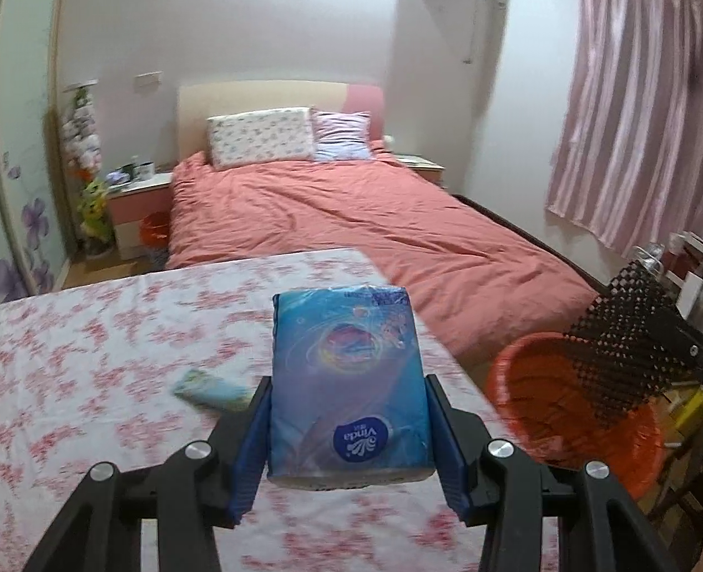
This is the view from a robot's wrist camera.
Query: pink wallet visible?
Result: no
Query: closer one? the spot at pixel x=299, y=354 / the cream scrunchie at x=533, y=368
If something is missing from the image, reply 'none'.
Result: none
Query: Give a pixel on the teal tube, and its distance along the optical axis in cm. If something is missing from the image, reply 'none'.
Result: x=212, y=391, 29 cm
Query: From the camera's viewpoint, is the orange basket at x=536, y=385 closer in than the spot at pixel x=212, y=153? If something is missing from the image, reply 'none'.
Result: yes
Query: Find a blue tissue pack. Give the pixel, then the depth in cm. If something is missing from the image, reply 'none'.
Result: x=348, y=352, 10 cm
Query: Find a flat sheet and give the pixel. If something is missing from the image, reply 'none'.
Result: x=353, y=561
Query: distance from camera to the spot at pixel x=407, y=126, in cm? Round it.
Result: 259 cm
